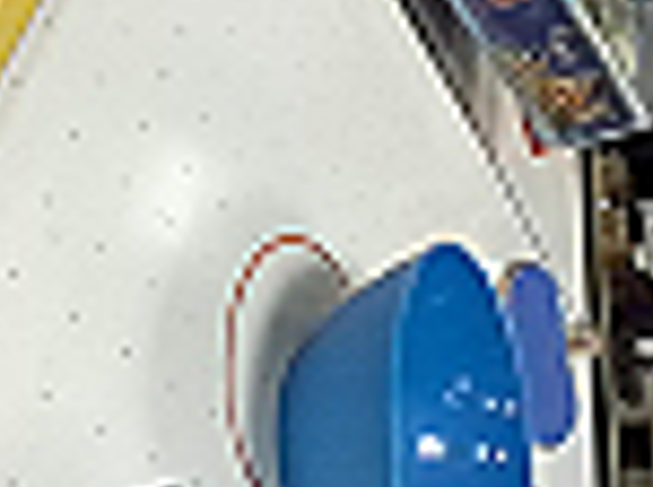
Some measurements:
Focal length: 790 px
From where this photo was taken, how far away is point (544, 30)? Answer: 516 mm.
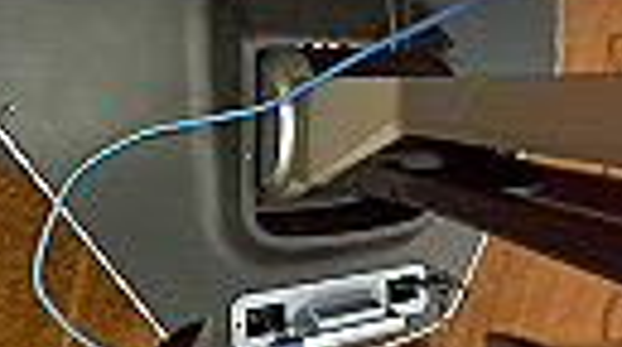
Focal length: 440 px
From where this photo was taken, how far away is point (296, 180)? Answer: 317 mm.
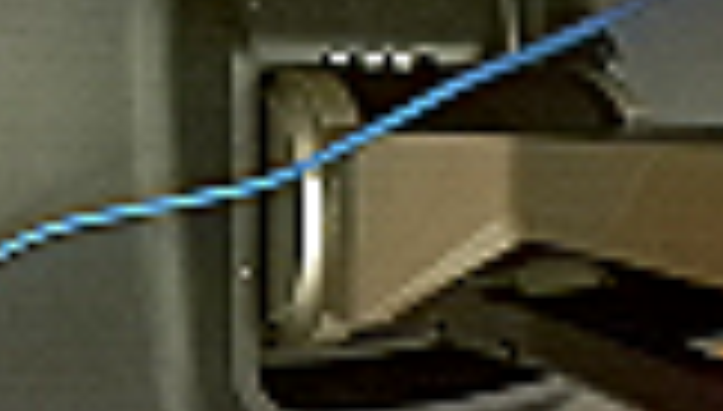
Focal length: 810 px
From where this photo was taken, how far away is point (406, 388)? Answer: 419 mm.
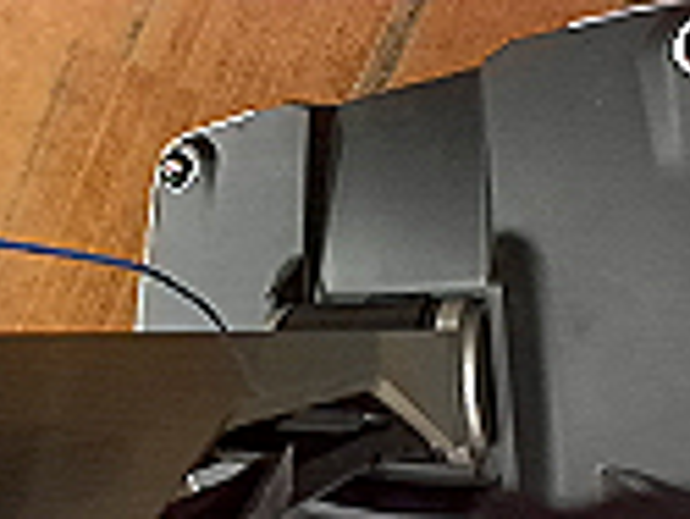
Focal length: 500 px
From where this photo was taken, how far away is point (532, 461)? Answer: 341 mm.
